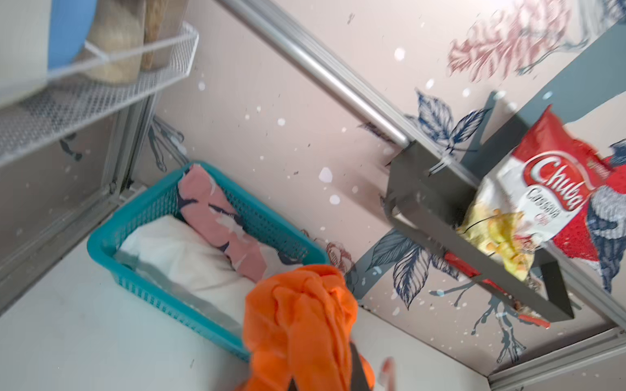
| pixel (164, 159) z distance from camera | 593 millimeters |
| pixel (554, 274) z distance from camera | 498 millimeters |
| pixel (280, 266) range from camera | 553 millimeters |
